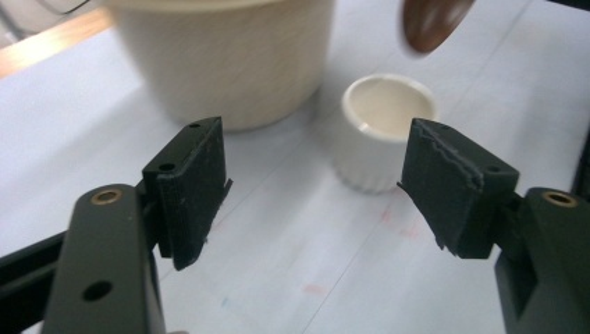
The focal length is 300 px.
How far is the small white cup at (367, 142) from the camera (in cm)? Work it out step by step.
True size: about 8.7 cm
Edges: (344, 180), (407, 78)
Size in pixels = sqrt((407 - 344)^2 + (180 - 78)^2) = 120 px
Distance = focal length * true size / size in pixels = 300 * 8.7 / 120 = 21.8 cm
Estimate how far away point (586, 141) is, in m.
0.28
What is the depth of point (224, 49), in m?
0.18
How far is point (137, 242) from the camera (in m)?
0.06
